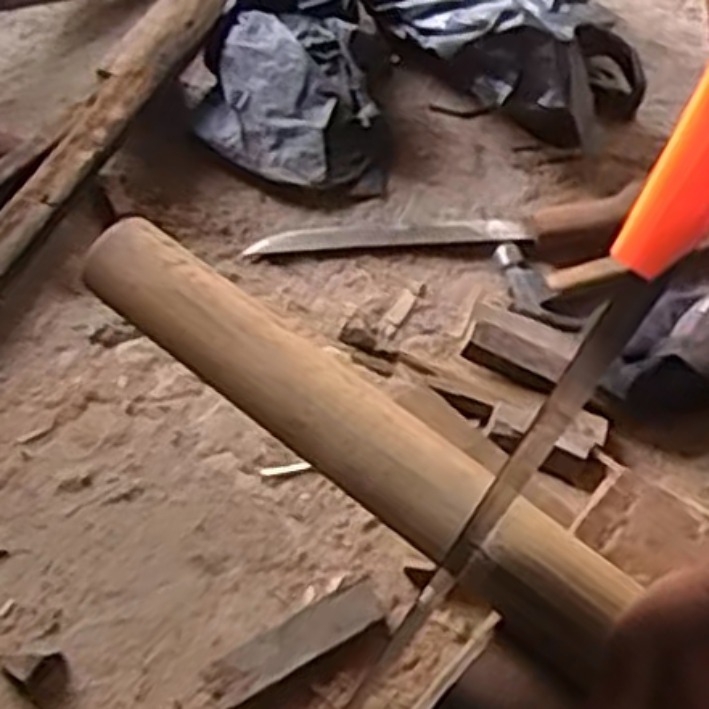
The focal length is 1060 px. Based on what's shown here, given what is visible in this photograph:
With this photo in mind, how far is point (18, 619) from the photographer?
69.4 centimetres

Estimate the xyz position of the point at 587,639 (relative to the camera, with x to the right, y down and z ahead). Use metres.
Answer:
(0.096, 0.117, 0.448)

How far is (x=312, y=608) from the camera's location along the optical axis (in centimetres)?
67.4

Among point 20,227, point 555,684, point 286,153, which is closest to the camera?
point 555,684

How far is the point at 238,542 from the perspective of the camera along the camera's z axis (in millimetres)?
720

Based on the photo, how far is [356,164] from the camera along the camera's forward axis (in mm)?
923

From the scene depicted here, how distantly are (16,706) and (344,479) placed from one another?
34.0 cm

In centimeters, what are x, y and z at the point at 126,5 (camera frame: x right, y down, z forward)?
(-23.4, -35.7, 106.7)

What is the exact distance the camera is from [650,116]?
0.987 meters

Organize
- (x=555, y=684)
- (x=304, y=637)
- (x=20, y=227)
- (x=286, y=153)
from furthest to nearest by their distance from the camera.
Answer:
(x=286, y=153), (x=20, y=227), (x=304, y=637), (x=555, y=684)

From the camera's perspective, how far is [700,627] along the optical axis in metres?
0.380

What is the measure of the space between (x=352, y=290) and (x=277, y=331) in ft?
1.327

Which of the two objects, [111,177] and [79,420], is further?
[111,177]

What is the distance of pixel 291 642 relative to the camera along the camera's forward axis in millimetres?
667

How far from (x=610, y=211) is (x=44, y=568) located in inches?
20.63

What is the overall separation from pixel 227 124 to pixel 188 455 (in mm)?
332

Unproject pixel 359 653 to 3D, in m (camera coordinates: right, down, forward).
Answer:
(0.003, 0.186, 0.672)

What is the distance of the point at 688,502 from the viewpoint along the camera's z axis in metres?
0.773

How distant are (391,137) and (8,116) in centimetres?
36.4

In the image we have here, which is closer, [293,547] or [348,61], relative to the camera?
[293,547]

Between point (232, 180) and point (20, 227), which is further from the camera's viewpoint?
point (232, 180)

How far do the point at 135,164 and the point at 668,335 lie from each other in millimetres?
483

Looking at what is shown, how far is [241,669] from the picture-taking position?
2.162ft
